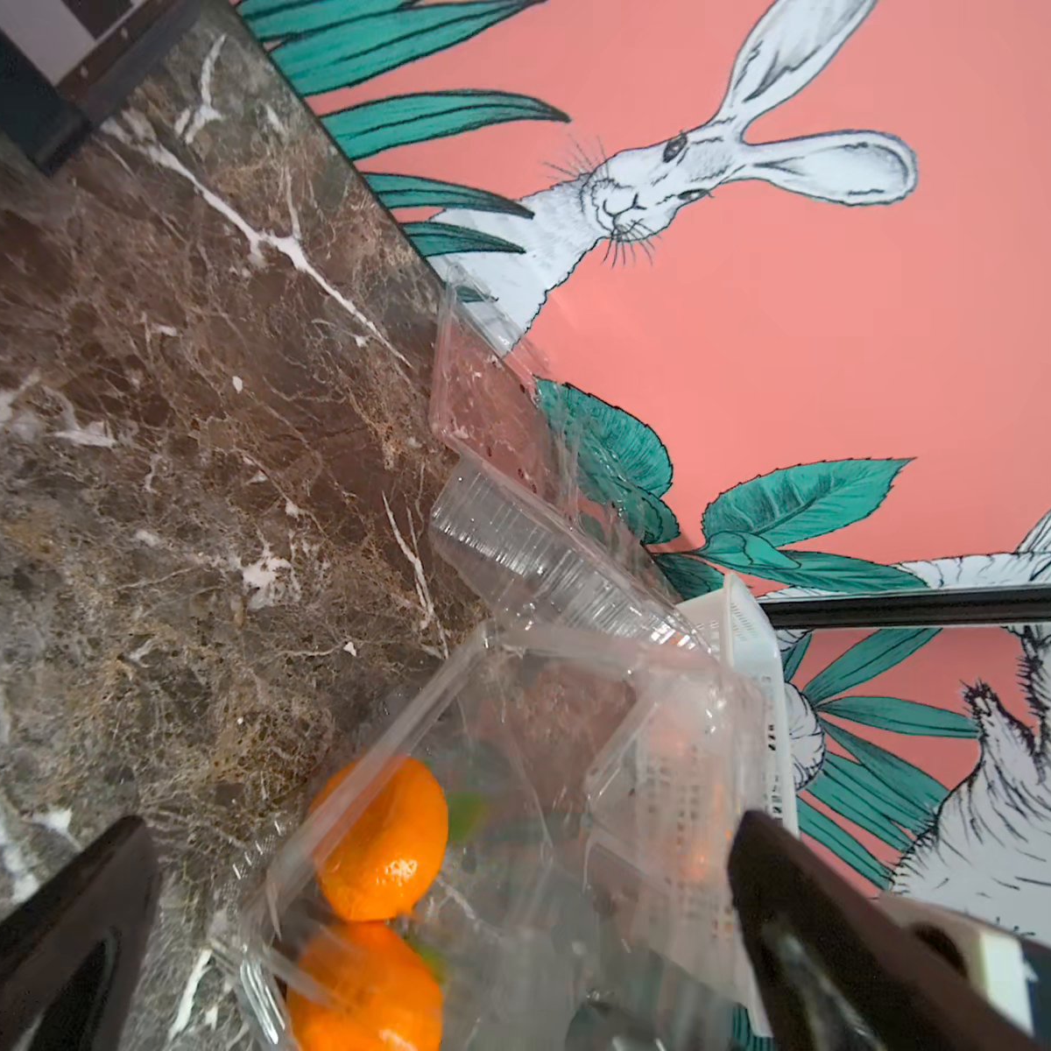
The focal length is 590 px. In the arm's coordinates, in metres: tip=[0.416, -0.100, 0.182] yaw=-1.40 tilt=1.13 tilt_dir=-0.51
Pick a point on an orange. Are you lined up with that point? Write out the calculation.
Orange: at (379, 866)
Where the gripper would land if lowered vertically: (25, 778)
Gap right in the image ≈ 0.113 m
Gap up in the image ≈ -0.036 m
Image right, in the arm's axes = (cos(yaw), sin(yaw)) = (cos(-1.40), sin(-1.40)) = (0.170, -0.985)
Image up, in the arm's axes = (-sin(yaw), cos(yaw)) = (0.985, 0.170)
Move = gap right × image right + gap up × image up = 0.113 × (0.170, -0.985) + (-0.036) × (0.985, 0.170) = (-0.016, -0.117) m
Goal = tip + move = (0.416, -0.100) + (-0.016, -0.117) = (0.400, -0.217) m
Distance to move = √((-0.016)² + (-0.117)²) = 0.118 m
Lined up (within 0.02 m)? 0.118 ≥ 0.02, so no
